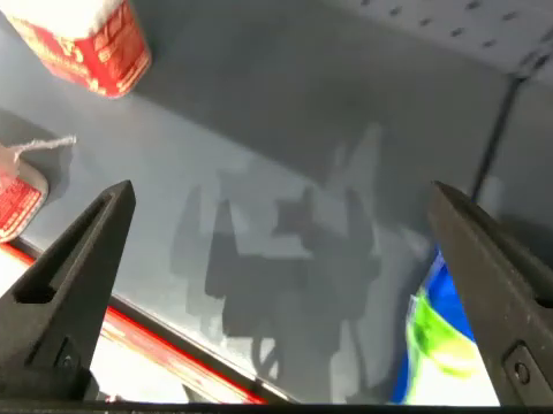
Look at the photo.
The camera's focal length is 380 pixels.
- greater camera distance (the wipes pack @ <446, 334>, the surface at <499, 265>): The wipes pack @ <446, 334>
- range to the surface at <96, 209>: 102 mm
- which nearer the surface at <297, 173> or the surface at <401, 376>: The surface at <401, 376>
- the surface at <138, 261> distance from viewpoint: 250 mm
- proximity winner the surface at <171, 136> vs the surface at <336, 385>: The surface at <336, 385>
